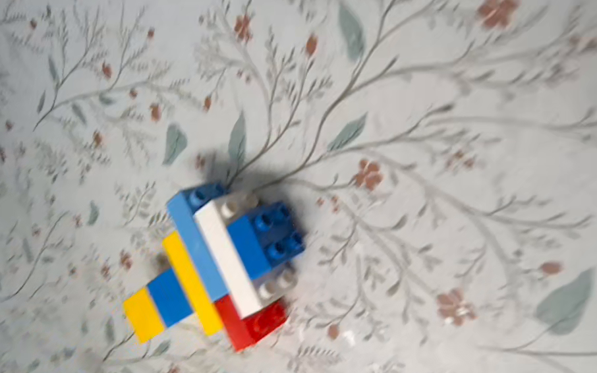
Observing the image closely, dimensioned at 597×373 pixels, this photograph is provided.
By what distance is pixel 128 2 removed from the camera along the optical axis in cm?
31.7

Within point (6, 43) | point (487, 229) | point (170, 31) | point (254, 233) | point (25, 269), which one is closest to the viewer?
point (487, 229)

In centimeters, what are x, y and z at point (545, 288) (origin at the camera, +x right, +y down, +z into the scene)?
(10.9, 4.2, 18.2)

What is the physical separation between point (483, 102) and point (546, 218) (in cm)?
5.4

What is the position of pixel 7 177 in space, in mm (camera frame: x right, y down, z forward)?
(-287, -5, 483)

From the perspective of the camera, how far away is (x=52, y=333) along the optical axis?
49.9 cm

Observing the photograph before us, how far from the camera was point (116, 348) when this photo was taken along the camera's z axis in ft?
1.387

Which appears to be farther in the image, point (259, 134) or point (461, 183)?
point (259, 134)

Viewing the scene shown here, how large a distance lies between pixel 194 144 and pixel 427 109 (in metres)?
0.162

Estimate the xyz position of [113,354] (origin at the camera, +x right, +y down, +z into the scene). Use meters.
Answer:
(-0.172, 0.149, 0.430)

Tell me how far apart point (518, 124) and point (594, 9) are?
0.046 m

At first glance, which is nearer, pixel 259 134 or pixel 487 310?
pixel 487 310

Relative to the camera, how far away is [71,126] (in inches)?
15.39

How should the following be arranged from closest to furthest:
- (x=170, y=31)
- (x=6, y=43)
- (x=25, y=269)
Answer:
(x=170, y=31) → (x=6, y=43) → (x=25, y=269)

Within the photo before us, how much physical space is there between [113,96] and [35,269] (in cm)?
24.2

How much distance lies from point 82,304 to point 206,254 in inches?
9.79

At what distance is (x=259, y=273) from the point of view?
24.5 cm

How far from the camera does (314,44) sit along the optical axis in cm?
23.4

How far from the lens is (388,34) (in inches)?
8.19

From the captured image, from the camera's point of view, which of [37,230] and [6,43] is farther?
[37,230]

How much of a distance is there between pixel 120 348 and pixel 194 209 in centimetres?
22.3

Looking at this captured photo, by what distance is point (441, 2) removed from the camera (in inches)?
7.50

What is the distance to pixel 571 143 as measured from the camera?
0.167 meters
